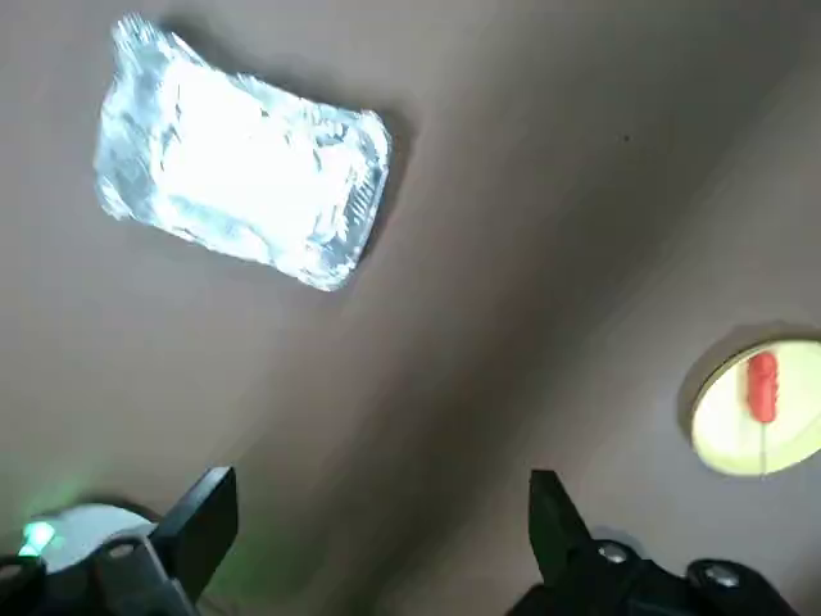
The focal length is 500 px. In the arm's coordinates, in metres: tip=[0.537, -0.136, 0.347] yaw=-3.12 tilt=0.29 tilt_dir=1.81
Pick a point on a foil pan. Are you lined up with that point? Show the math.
Foil pan: pixel (261, 173)
Spot straight below the gripper: (386, 223)
Offset right in the picture ≈ -0.110 m
Offset up in the picture ≈ 0.049 m
Picture right, in the arm's axes = (cos(yaw), sin(yaw)) = (cos(-3.12), sin(-3.12)) = (-1.000, -0.022)
Picture up, in the arm's axes = (-sin(yaw), cos(yaw)) = (0.022, -1.000)
Move = offset right × picture right + offset up × picture up = -0.110 × (-1.000, -0.022) + 0.049 × (0.022, -1.000) = (0.111, -0.047) m
New position = tip + move = (0.537, -0.136) + (0.111, -0.047) = (0.648, -0.183) m
Length of the move = √(0.111² + (-0.047)²) = 0.121 m
Lined up (within 0.02 m)? 0.121 ≥ 0.02, so no
